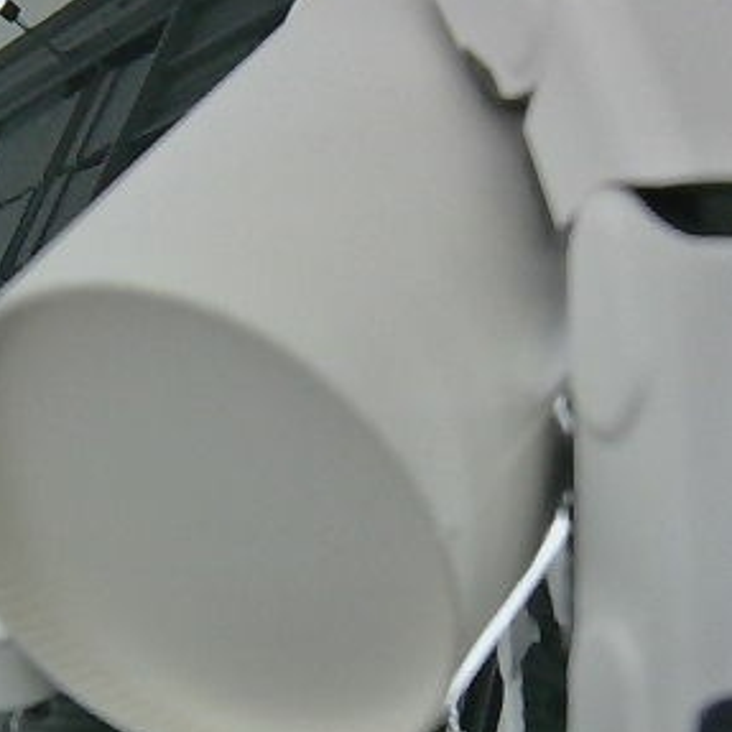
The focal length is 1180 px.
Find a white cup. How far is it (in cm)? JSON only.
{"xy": [241, 434], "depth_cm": 9.7}
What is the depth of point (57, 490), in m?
0.109
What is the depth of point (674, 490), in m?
0.094
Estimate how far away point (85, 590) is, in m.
0.116
